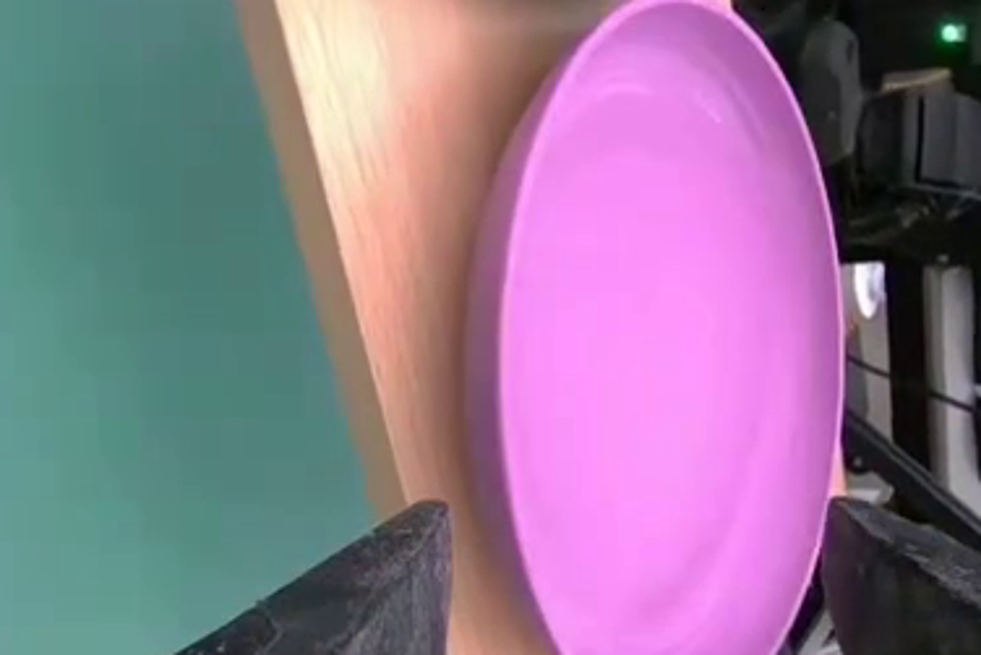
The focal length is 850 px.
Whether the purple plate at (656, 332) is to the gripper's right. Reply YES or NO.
YES
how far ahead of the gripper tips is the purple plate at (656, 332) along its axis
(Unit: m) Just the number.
0.146
